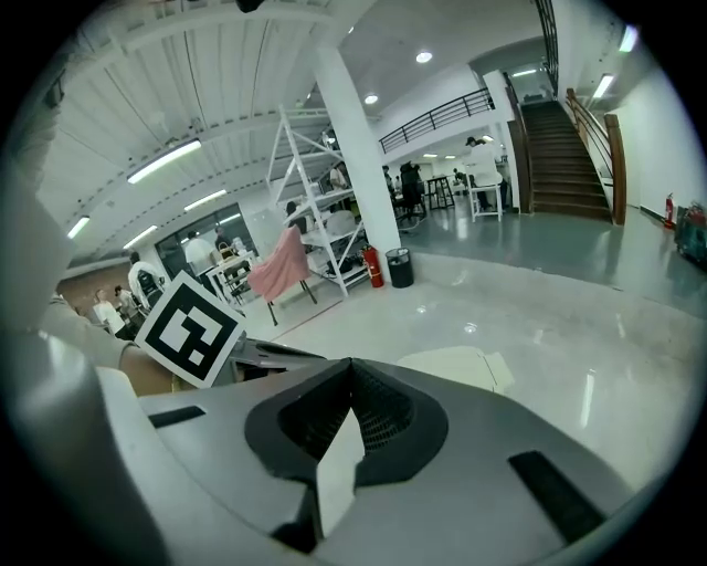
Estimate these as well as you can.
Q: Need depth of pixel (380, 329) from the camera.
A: Around 1.15 metres.
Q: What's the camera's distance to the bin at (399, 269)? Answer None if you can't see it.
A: That's 1.49 metres.
